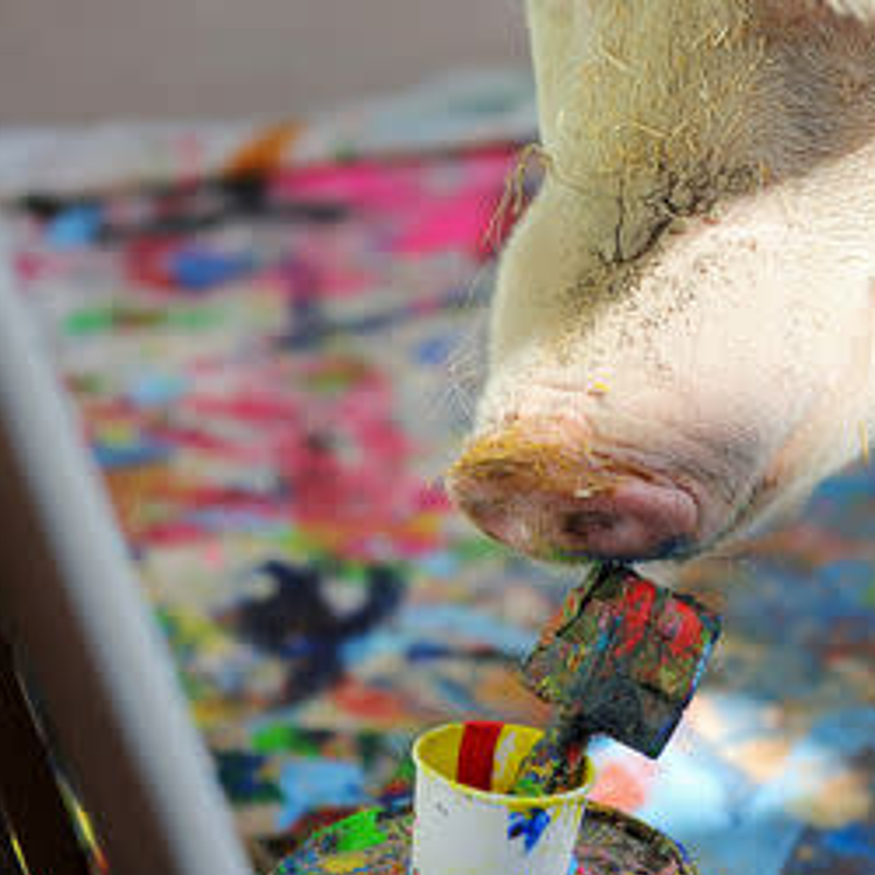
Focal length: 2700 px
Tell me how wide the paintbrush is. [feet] 0.3 feet
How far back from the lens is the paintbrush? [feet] 4.7 feet
